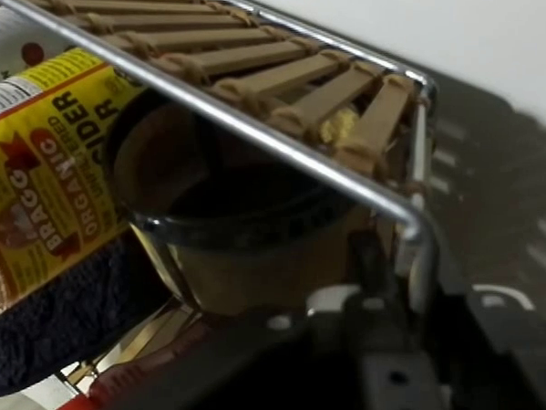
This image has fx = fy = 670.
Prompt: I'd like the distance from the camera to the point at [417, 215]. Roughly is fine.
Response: 126 millimeters.

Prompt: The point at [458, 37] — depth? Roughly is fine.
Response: 234 millimeters.

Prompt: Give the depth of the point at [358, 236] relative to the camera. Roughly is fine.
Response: 162 millimeters.

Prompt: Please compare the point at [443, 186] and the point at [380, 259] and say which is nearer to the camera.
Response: The point at [380, 259].

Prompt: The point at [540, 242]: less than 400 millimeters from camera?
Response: Yes.

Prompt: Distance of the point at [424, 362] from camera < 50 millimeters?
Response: No.

